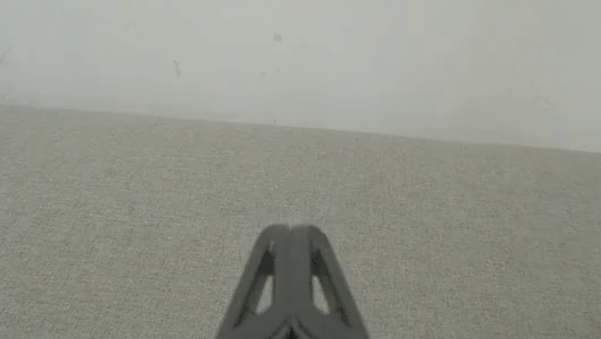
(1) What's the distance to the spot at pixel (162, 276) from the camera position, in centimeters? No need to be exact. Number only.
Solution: 34
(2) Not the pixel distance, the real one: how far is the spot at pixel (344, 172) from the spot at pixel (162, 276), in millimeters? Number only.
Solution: 179
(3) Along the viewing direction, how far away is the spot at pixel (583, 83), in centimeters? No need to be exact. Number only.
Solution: 62
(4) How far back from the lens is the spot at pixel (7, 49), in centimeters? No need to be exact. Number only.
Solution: 69
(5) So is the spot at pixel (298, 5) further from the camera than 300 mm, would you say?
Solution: Yes.
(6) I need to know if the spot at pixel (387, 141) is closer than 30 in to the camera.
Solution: Yes.
